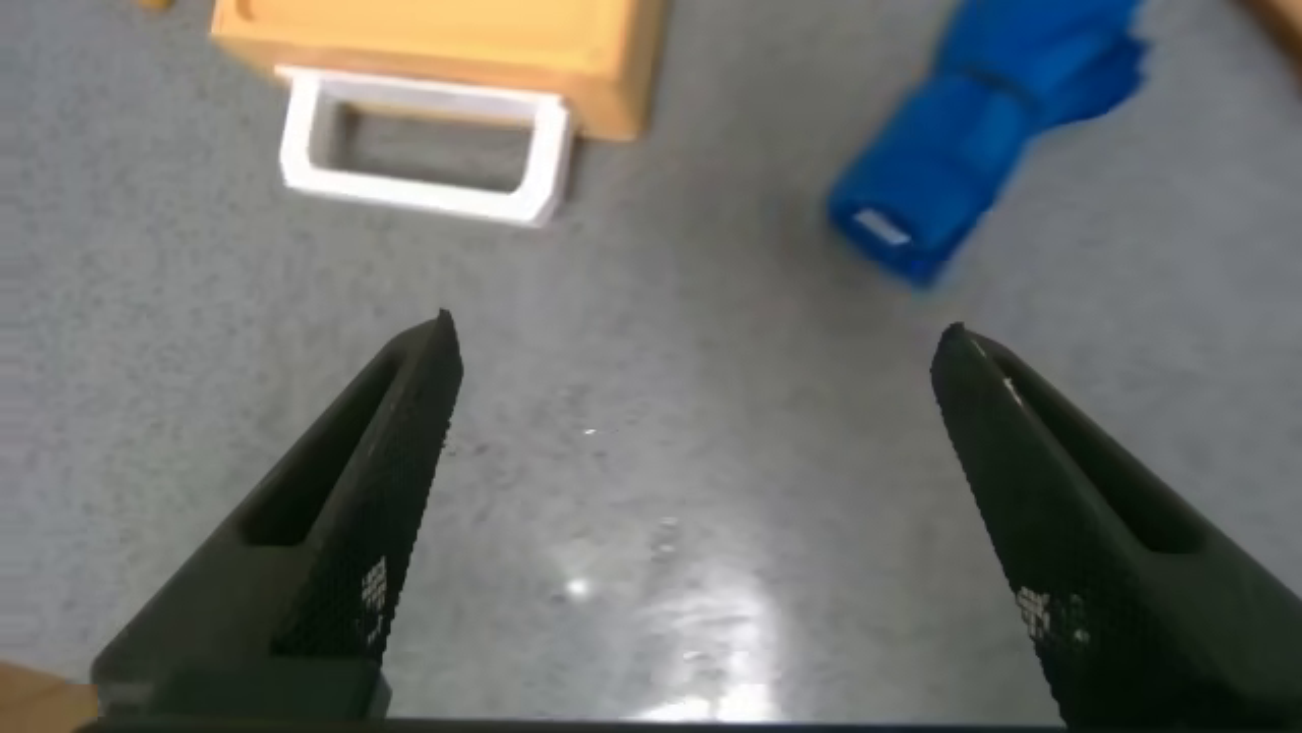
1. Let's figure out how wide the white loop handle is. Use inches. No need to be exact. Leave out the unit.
2
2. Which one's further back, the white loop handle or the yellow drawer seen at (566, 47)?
white loop handle
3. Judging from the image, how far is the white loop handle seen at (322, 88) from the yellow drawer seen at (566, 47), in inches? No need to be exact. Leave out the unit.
6
